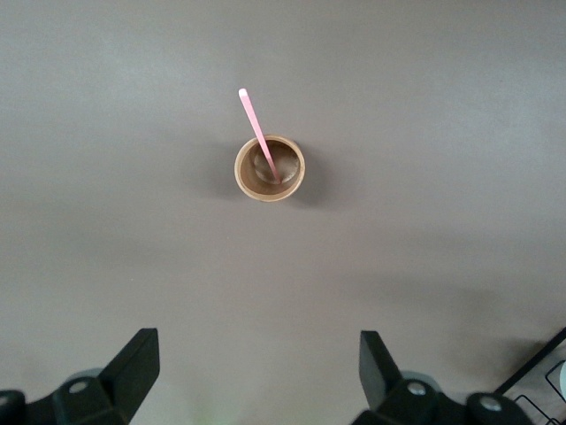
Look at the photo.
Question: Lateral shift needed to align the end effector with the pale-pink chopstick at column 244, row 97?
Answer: left: 0.025 m

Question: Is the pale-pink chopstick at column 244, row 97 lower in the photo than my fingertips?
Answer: no

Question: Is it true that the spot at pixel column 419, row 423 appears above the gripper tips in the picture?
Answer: no

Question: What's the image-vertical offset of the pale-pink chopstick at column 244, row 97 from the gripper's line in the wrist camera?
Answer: up: 0.148 m

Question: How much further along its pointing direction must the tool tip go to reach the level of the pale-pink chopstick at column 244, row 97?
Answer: approximately 0.170 m

